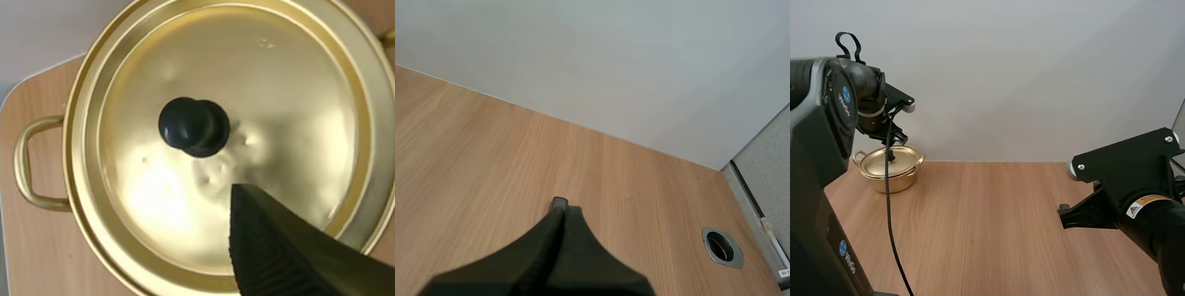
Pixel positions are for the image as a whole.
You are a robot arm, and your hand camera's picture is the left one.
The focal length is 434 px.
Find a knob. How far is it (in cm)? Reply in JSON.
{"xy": [193, 124], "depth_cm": 19.0}
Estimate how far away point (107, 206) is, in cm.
23.5
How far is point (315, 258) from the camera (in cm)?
7.2
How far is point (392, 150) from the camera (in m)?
0.177
